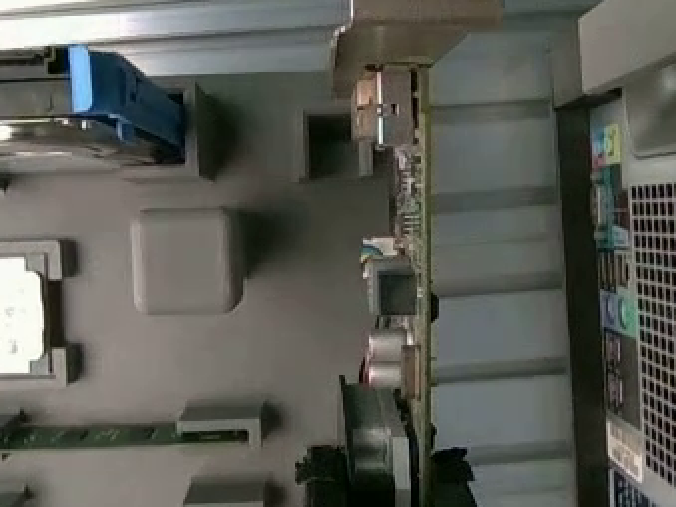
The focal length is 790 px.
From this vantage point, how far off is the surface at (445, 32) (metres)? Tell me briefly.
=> The depth of the surface at (445, 32) is 0.130 m.
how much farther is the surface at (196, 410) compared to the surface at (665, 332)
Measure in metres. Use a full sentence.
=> The range offset of the surface at (196, 410) beyond the surface at (665, 332) is 0.063 m.
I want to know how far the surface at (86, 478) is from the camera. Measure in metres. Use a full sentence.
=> Along the camera's viewing axis, the surface at (86, 478) is 0.358 m out.
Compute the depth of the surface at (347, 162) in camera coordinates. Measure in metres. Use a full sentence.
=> The estimated depth of the surface at (347, 162) from the camera is 0.340 m.
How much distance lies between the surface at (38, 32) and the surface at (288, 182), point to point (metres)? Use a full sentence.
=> The direct distance between the surface at (38, 32) and the surface at (288, 182) works out to 0.133 m.
